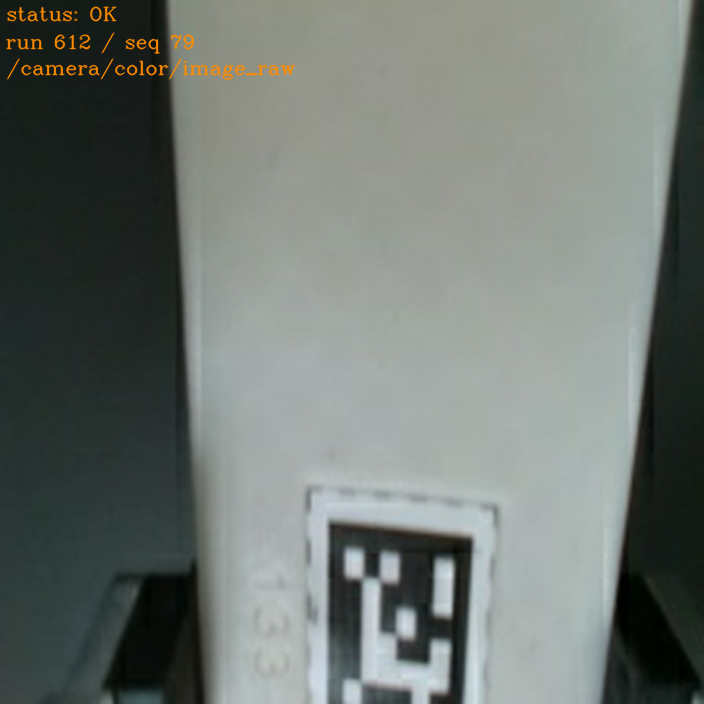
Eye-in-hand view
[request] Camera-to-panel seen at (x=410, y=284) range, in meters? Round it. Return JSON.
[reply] {"result_m": 0.06}
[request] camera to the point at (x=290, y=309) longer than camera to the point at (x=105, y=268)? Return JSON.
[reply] {"result": false}
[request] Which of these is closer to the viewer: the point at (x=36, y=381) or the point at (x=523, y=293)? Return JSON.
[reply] {"result": "point at (x=523, y=293)"}
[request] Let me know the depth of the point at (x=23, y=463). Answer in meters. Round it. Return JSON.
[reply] {"result_m": 0.16}
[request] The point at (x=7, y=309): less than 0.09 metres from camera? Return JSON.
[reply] {"result": false}
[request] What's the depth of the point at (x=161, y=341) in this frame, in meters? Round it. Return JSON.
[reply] {"result_m": 0.16}
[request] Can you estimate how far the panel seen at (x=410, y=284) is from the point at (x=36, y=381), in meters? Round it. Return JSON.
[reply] {"result_m": 0.15}
